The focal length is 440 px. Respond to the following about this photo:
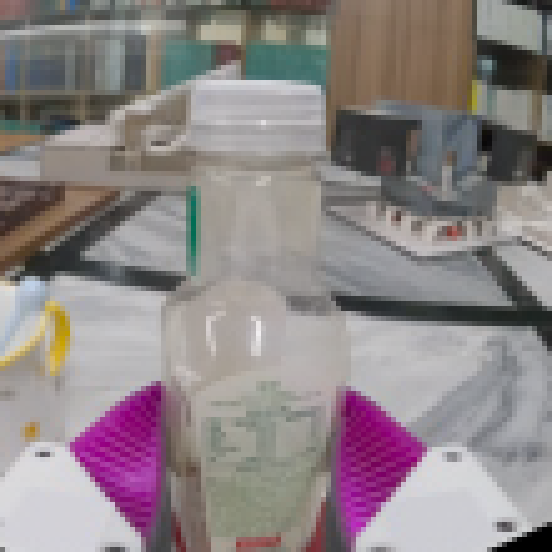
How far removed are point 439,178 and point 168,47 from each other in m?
1.92

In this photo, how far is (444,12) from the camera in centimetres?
184.2

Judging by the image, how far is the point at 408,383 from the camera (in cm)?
35.1

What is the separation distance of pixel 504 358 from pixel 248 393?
1.181 feet

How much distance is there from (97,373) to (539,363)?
404mm

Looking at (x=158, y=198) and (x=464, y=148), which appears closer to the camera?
(x=464, y=148)

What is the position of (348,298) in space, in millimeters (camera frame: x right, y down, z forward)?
(81, 26, 483)

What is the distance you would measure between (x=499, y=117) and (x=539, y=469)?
2.28 m

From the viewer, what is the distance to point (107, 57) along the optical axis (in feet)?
6.79

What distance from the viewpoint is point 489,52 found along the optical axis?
2147 mm

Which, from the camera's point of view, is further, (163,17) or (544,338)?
(163,17)

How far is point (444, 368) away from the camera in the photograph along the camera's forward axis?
37.1cm

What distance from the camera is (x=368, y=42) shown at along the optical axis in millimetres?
1952

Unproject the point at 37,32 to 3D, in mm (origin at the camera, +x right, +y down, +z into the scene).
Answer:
(-1406, -1399, 2013)

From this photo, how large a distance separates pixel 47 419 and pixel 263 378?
0.18 meters

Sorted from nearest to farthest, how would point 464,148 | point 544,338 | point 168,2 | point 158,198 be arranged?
point 544,338, point 464,148, point 158,198, point 168,2

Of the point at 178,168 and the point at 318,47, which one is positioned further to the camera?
the point at 318,47

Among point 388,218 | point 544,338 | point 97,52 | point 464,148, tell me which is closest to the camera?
point 544,338

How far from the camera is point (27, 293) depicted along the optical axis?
0.723 ft

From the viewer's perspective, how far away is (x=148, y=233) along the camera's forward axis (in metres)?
0.60

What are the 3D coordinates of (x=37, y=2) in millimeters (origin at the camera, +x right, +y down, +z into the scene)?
(-1407, -1577, 1932)

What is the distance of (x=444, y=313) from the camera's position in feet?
1.52

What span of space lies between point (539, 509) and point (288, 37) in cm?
223.4
